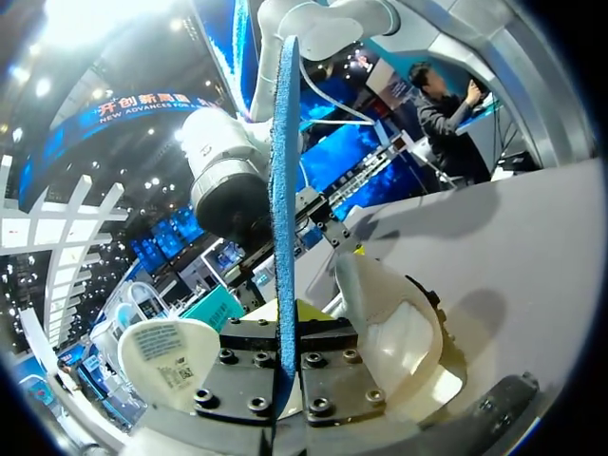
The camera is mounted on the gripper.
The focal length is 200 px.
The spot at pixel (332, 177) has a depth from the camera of 7.7 ft.
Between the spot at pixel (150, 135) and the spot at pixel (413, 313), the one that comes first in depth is the spot at pixel (413, 313).
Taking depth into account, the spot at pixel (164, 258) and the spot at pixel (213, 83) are 17.6 ft apart.
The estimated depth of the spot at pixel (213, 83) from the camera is 12.1 ft.
